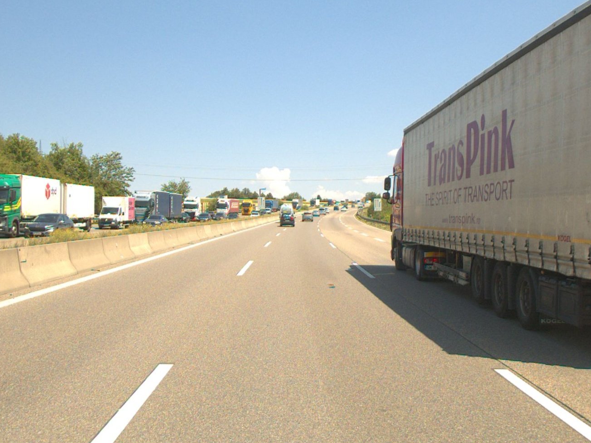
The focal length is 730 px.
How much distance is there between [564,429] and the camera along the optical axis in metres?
5.48

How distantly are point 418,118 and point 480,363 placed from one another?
468 inches

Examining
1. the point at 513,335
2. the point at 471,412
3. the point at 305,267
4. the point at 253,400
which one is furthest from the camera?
the point at 305,267

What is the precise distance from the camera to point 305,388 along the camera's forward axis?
671 centimetres

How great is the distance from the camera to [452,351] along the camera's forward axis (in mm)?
8578

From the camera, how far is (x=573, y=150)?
29.5 feet

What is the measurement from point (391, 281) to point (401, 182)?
208 inches

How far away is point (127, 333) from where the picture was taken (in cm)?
965

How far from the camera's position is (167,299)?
1357cm

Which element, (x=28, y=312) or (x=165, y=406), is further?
(x=28, y=312)

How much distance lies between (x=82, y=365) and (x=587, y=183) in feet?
19.7

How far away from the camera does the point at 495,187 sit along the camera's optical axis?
40.1 ft

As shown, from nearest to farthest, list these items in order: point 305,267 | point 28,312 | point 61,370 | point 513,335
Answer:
point 61,370 < point 513,335 < point 28,312 < point 305,267

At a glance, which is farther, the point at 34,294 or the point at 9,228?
the point at 9,228

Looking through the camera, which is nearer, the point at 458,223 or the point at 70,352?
the point at 70,352

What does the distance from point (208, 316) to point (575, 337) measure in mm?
5348

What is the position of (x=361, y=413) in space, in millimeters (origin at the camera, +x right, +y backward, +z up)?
(526, -5843, -1460)

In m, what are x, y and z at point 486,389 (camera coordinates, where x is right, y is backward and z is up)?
(1.75, -6.72, -1.47)

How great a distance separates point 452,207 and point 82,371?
9.96 meters

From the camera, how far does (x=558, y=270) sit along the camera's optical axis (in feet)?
31.5

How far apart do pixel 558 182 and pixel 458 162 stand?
5.43m

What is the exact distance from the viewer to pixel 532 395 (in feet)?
21.3

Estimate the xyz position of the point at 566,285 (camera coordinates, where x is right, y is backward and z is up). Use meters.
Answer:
(3.44, -9.28, -0.78)
